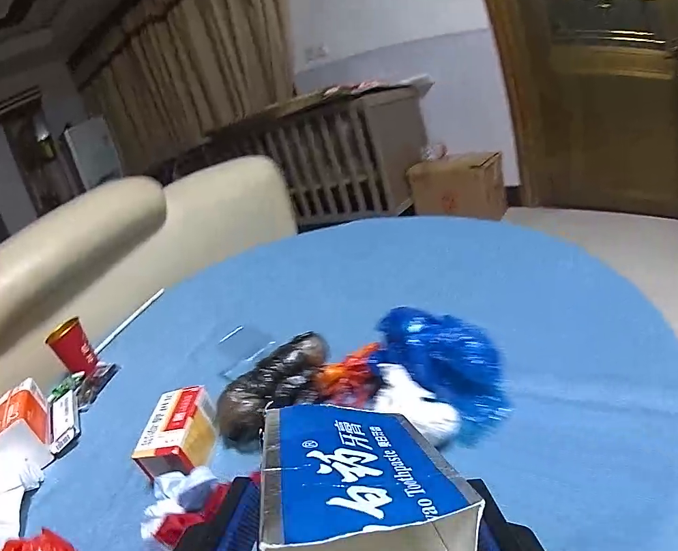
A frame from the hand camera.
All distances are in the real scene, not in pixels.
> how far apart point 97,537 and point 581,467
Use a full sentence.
A string stretched from point 97,537 to point 581,467 would measure 37.6 cm.
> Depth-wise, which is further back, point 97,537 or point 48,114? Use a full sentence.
Out of point 97,537 and point 48,114, the one further from the camera is point 48,114.
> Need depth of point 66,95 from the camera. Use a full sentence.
The distance from the camera to point 66,95 is 360.9 cm.
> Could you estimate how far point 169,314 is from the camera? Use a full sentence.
From the viewpoint of this photo, point 169,314 is 64.6 cm away.
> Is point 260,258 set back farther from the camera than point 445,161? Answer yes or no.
no
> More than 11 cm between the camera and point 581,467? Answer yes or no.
yes
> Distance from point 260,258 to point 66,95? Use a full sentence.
Measured in 3D, the distance from point 66,95 to point 260,258 is 452.1 cm.
